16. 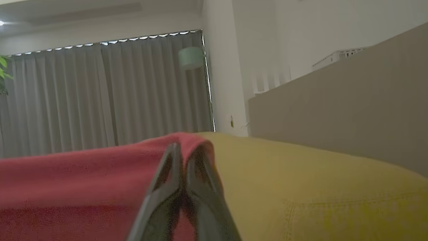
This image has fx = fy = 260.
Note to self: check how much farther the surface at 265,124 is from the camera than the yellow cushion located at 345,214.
1.04 meters
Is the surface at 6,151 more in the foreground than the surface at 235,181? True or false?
False
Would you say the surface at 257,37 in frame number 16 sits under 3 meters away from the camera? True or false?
True
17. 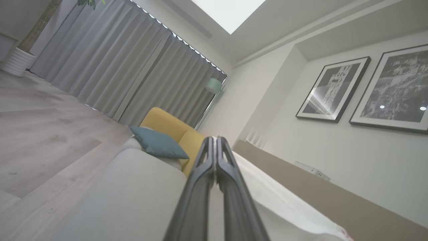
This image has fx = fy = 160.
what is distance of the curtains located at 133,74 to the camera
3.11 meters
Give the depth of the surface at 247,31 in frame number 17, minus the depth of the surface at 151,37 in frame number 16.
-1.14 meters
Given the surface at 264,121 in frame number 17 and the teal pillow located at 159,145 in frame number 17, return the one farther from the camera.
The surface at 264,121 in frame number 17
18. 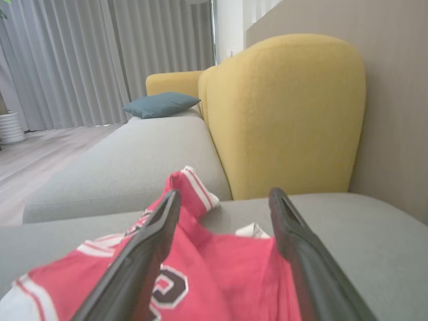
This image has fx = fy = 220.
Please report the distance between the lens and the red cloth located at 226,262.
0.26 meters
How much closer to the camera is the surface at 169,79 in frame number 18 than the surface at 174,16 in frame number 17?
0.45 meters
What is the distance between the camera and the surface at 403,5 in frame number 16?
0.79 meters
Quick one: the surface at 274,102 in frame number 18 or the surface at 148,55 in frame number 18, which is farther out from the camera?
The surface at 148,55 in frame number 18
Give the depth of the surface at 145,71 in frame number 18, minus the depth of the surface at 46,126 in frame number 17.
2.00 meters
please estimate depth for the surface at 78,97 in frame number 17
2.85 meters
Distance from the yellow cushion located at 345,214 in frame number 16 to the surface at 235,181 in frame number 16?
0.32 meters
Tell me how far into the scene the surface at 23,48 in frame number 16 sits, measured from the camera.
3.34 meters
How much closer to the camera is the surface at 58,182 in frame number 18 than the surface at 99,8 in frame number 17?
2.18 meters
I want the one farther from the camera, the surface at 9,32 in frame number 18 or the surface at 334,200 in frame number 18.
The surface at 9,32 in frame number 18
